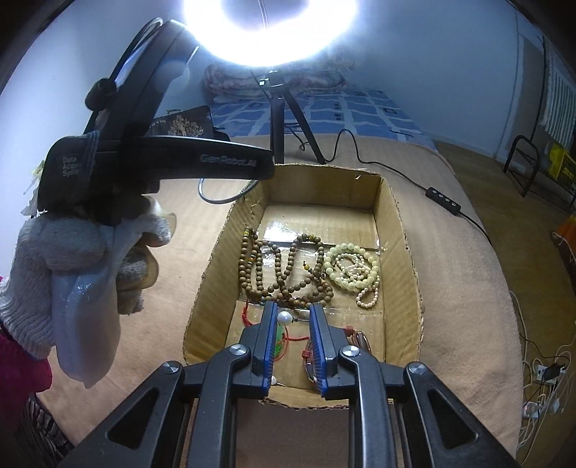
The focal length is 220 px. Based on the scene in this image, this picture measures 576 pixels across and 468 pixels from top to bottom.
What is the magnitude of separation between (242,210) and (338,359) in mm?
212

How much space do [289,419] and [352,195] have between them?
281 mm

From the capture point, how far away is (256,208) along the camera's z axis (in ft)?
0.940

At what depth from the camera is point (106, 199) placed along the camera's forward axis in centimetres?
7.5

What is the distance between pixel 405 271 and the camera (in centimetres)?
18.4

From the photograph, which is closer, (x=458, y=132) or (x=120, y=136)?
(x=120, y=136)

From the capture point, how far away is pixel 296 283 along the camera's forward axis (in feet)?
0.778

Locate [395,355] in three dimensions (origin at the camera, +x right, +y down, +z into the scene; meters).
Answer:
(0.091, 0.091, 0.161)

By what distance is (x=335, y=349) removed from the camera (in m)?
0.081

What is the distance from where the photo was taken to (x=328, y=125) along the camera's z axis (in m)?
0.592

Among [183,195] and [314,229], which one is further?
[183,195]

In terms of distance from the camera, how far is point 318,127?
1.922 feet

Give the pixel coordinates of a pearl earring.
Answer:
(284, 318)

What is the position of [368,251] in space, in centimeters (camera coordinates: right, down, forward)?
(9.5, 0.2, 26.0)

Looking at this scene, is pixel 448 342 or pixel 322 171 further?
pixel 322 171

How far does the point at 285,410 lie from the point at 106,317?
161 mm

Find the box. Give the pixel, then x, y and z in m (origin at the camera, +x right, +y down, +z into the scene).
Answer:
(406, 252), at (0.108, 0.002, 0.186)

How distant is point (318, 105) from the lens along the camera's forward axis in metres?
0.770

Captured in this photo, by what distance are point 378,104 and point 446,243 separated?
0.904 meters
